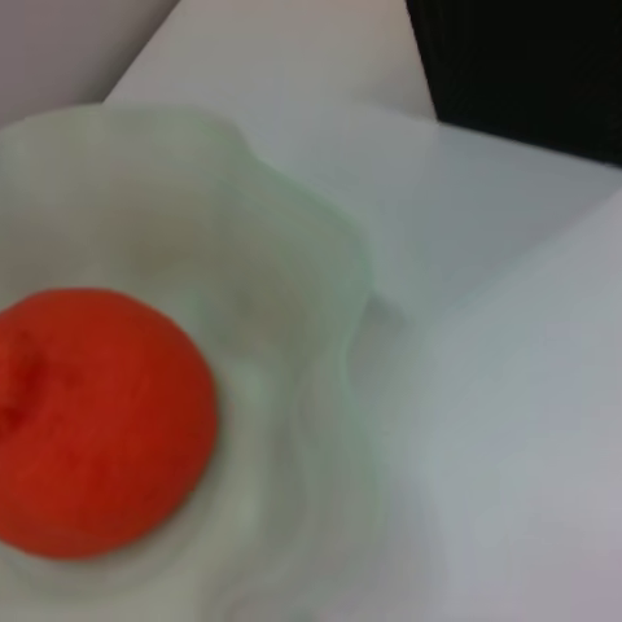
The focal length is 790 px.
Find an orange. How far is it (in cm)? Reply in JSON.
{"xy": [73, 417], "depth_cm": 21.3}
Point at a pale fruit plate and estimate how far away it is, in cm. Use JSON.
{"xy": [287, 259], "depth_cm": 24.0}
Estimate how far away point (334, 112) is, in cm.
30.4
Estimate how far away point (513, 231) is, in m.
0.26
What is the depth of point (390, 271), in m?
0.27
